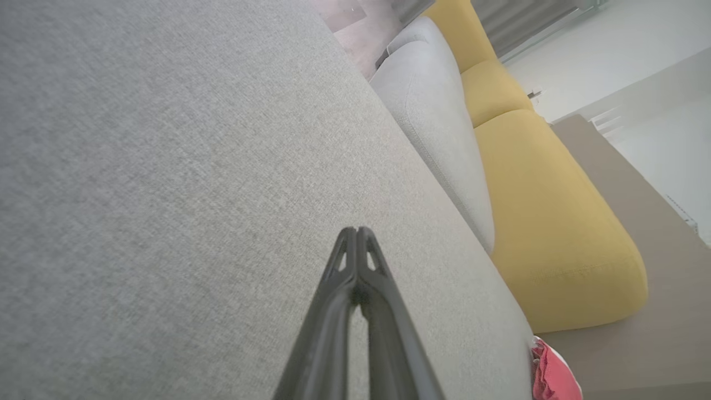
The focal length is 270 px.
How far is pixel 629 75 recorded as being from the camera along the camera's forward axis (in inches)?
62.64

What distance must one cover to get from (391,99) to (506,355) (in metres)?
0.610

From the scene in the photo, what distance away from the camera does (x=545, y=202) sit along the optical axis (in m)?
0.930

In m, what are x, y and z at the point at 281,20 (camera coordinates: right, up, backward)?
(-0.072, 0.186, -0.258)

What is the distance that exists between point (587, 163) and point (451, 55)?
54.72 inches

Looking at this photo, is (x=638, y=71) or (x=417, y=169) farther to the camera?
(x=638, y=71)

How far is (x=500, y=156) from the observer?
1284 millimetres

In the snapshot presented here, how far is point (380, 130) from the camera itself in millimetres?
333

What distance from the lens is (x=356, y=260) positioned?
8.4cm

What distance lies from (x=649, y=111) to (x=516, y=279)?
5.840ft

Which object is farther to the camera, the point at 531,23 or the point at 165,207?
the point at 531,23

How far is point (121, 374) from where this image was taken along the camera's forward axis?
9.7 cm

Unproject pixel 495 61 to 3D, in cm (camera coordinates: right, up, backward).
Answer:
(126.6, 136.9, -241.2)

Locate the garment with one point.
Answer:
[553, 375]

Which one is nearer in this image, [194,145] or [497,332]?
[194,145]

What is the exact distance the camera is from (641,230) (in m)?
0.946

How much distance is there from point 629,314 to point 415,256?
936 millimetres

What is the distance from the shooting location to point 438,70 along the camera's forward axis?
46.49 inches
